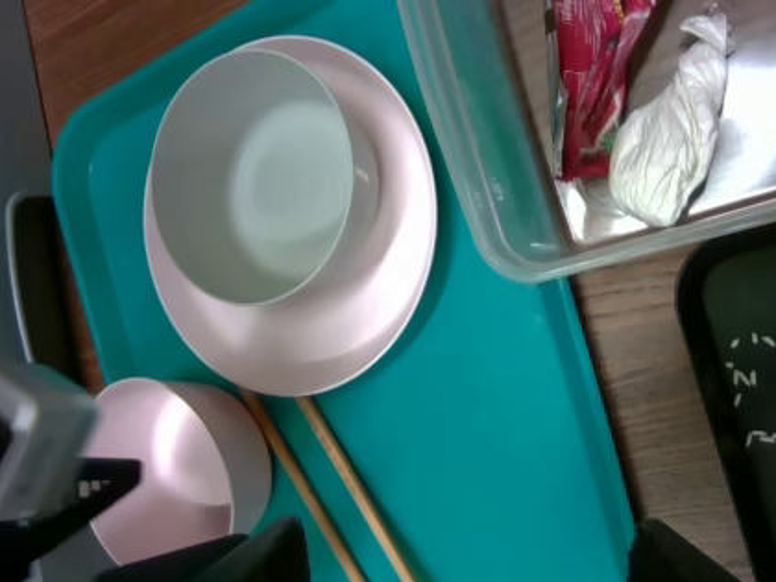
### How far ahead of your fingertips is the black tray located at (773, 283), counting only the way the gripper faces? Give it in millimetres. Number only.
166

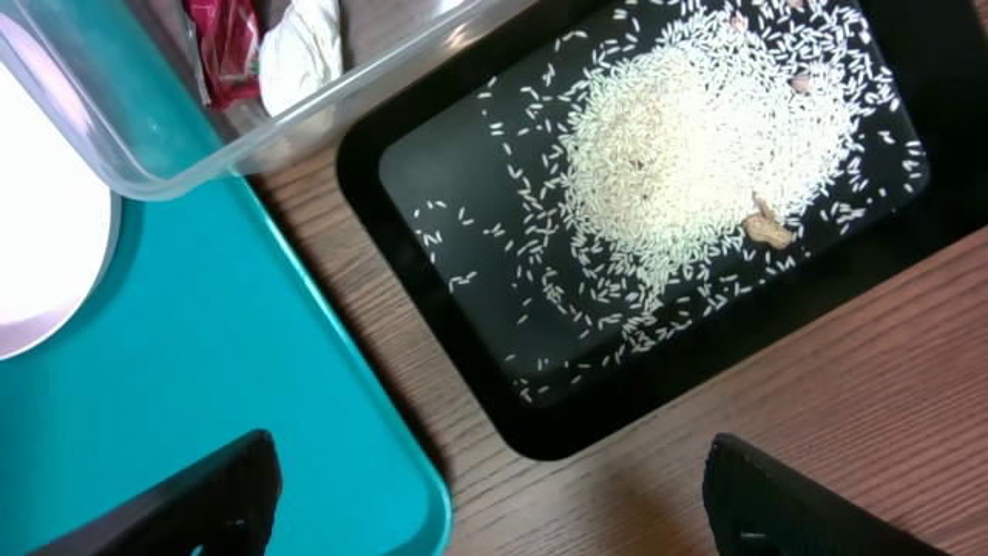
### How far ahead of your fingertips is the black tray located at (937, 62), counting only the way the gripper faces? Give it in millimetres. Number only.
180

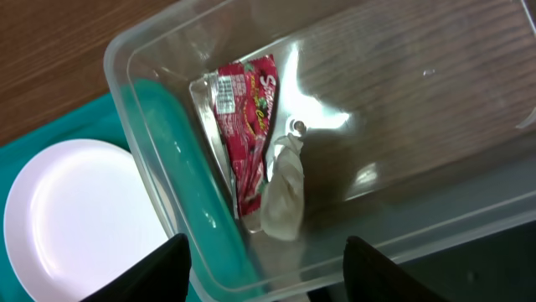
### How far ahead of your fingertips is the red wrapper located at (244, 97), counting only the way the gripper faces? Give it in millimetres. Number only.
159

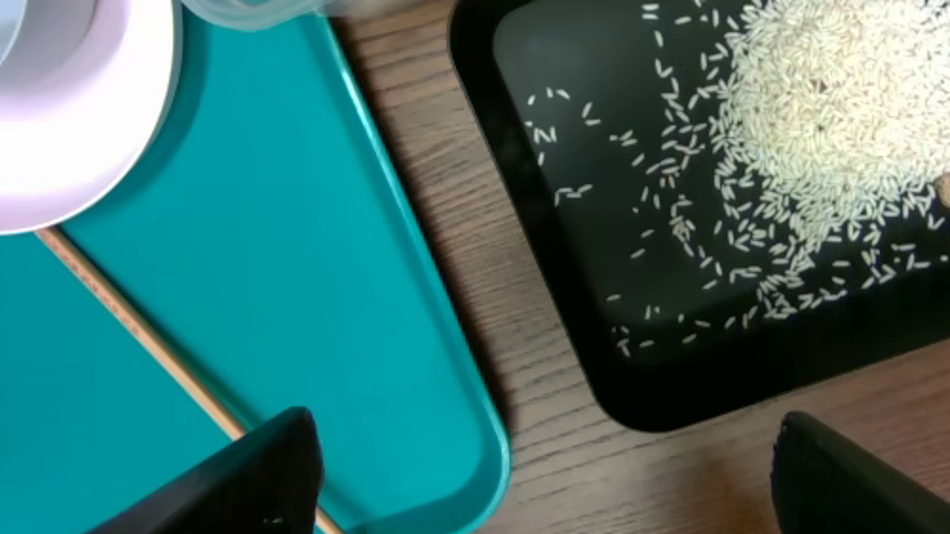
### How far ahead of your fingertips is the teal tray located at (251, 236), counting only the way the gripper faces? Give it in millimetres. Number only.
174

